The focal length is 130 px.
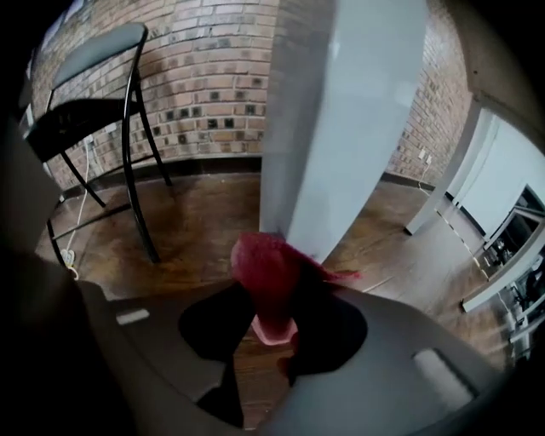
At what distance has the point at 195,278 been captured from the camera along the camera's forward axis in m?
0.274

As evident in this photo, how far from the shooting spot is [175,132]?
18.60 inches

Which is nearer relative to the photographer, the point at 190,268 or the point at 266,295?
the point at 266,295

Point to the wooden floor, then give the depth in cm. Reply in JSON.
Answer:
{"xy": [197, 214], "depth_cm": 43.1}

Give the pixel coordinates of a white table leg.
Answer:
[341, 120]

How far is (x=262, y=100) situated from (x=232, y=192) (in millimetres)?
450

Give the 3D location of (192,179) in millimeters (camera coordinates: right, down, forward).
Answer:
(-444, -193, 602)

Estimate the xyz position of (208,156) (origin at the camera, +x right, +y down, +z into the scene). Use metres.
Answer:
(-0.353, -0.312, 0.597)

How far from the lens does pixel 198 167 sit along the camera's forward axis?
617mm

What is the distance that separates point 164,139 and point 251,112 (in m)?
0.462

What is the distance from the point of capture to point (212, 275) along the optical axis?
290 mm

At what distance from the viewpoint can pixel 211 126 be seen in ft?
1.650

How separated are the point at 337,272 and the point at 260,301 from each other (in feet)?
1.094

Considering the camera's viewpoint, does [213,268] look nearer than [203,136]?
Yes

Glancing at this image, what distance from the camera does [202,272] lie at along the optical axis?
289mm

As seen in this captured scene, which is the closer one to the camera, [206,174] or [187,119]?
[187,119]

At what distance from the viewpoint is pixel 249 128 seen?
1.795 feet

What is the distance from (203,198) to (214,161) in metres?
0.251

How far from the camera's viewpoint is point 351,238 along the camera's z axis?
1.403 ft
